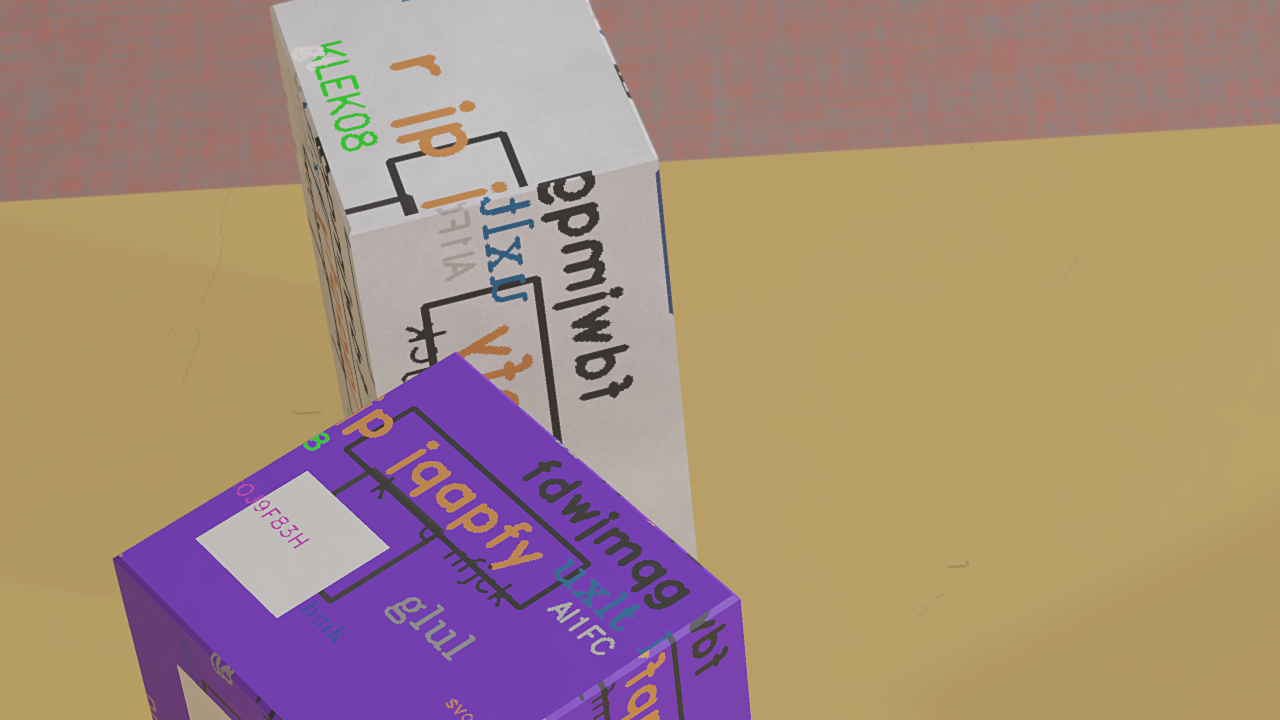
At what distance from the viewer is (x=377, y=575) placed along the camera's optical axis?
0.597 metres

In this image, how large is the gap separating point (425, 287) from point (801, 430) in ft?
0.455

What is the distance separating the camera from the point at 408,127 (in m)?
0.802

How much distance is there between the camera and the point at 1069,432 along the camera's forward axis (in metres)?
0.899

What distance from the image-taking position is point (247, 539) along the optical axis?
0.604 meters

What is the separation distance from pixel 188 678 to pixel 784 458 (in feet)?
1.030

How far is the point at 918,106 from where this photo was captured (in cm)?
222.8

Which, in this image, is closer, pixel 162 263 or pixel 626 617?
pixel 626 617

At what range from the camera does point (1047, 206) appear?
0.952m

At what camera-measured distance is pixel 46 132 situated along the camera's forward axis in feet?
7.443

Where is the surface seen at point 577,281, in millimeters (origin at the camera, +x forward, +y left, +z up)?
(807, 13, 16)

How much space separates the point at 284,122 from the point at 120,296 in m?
1.312

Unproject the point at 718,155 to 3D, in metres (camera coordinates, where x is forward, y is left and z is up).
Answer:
(2.211, -0.044, 0.114)

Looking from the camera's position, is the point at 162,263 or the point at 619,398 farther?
the point at 162,263

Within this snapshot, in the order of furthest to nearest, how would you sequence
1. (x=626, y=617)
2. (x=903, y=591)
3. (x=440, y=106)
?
(x=903, y=591), (x=440, y=106), (x=626, y=617)

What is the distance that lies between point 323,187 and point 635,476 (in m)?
0.095

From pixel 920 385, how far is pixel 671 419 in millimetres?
92

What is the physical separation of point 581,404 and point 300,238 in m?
0.155

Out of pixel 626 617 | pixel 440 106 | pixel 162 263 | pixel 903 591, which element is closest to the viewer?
pixel 626 617

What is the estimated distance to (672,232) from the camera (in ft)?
3.135

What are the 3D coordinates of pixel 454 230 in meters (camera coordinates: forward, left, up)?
(0.788, 0.037, 0.026)

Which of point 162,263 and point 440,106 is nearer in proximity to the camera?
point 440,106

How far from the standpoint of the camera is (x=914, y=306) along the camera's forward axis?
93.1cm
